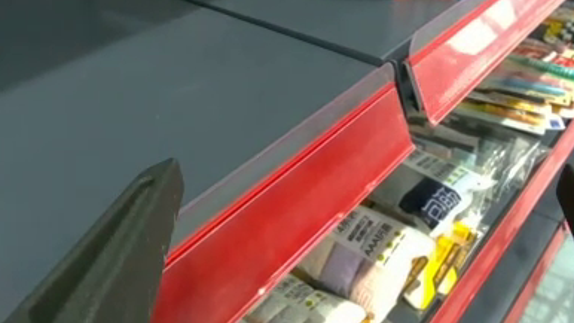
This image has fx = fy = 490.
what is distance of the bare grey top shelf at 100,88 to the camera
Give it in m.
Approximately 0.268 m
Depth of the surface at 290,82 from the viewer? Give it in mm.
Approximately 250 mm
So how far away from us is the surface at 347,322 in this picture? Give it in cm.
Approximately 57.4 cm
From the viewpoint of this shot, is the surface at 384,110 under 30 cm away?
Yes
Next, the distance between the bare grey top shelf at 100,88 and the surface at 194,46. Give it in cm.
Approximately 5.8 cm
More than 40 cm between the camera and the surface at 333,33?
No
